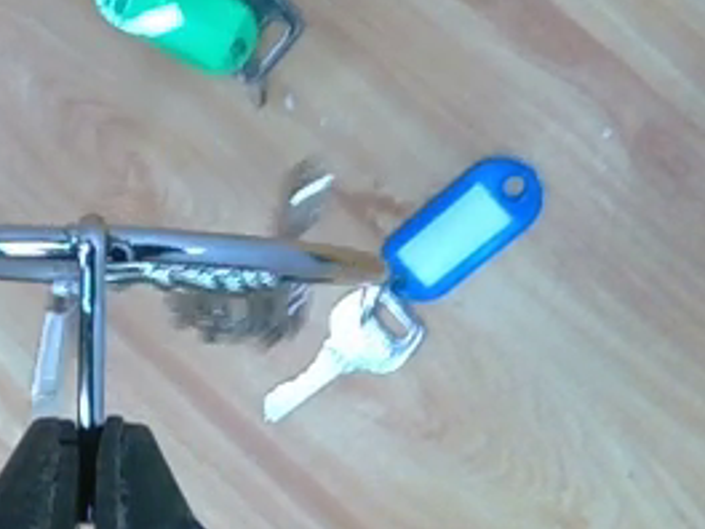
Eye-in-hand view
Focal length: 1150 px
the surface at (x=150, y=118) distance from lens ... 324 mm
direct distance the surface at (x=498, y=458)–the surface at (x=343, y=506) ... 48 mm
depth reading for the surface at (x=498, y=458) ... 349 mm
